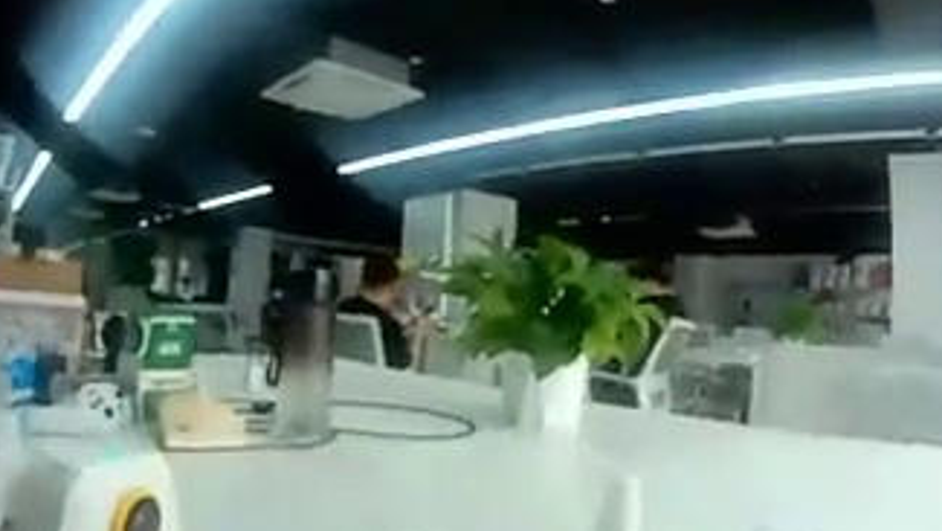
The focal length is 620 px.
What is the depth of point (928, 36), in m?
2.360
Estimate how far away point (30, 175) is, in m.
4.886
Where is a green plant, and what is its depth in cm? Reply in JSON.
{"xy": [546, 306], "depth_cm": 91.8}
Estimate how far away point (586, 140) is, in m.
4.710
